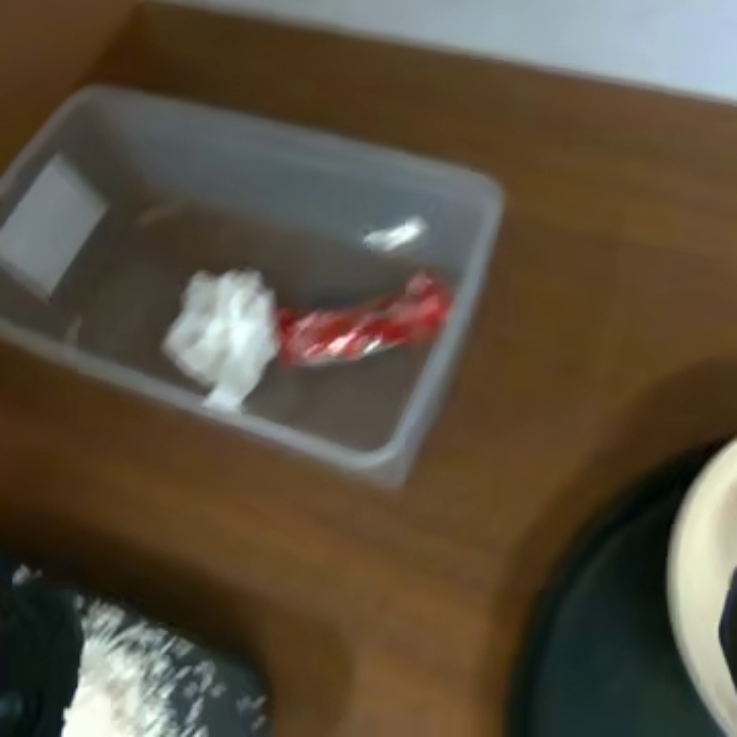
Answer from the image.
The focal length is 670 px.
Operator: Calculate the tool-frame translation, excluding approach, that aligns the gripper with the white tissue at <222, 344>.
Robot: 12.1 cm left and 10.5 cm down.
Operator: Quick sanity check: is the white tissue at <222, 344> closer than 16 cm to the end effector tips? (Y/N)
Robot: N.
